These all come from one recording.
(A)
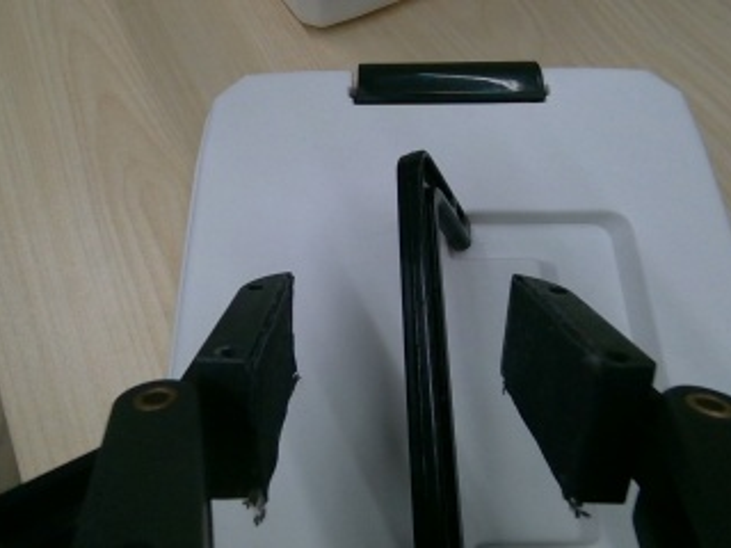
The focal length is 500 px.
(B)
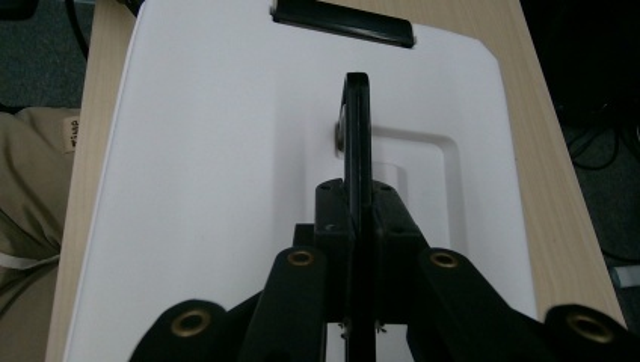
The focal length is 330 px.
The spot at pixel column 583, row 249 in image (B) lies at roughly 0.409 m from the camera.
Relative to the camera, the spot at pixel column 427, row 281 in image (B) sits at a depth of 0.063 m.
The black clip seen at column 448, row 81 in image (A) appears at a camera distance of 0.175 m.
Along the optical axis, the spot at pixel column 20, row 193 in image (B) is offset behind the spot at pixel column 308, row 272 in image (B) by 0.326 m.
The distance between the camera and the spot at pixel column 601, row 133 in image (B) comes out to 1.367 m.
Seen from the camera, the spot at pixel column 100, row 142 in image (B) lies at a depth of 0.340 m.
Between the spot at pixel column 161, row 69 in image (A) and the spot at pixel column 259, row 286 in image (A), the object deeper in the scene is the spot at pixel column 161, row 69 in image (A).
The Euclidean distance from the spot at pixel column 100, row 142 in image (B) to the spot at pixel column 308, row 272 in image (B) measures 0.360 m.
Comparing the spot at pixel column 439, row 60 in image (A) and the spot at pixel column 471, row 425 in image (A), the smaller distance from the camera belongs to the spot at pixel column 471, row 425 in image (A).
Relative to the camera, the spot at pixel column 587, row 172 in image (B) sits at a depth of 1.309 m.
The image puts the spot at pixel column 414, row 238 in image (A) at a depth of 0.096 m.
